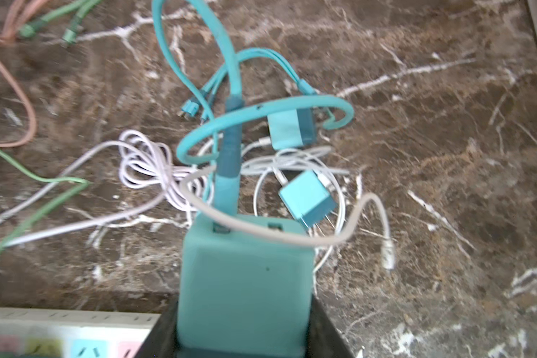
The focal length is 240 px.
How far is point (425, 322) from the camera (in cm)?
24.4
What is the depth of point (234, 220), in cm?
7.3
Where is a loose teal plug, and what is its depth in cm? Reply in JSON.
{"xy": [305, 198], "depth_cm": 24.0}
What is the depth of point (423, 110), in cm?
27.7
